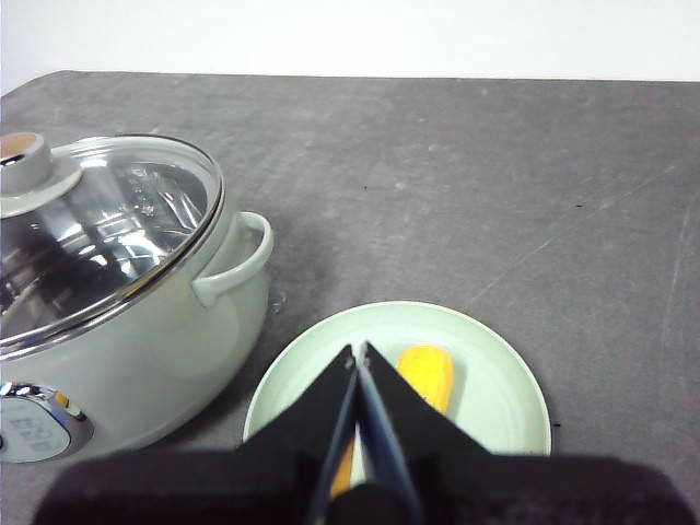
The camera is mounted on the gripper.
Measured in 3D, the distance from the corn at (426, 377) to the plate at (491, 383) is 5.9 cm.
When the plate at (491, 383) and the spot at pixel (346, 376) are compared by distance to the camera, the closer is the spot at pixel (346, 376).
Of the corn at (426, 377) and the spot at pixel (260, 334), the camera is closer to the corn at (426, 377).
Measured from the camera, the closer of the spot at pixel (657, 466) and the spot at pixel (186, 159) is the spot at pixel (657, 466).
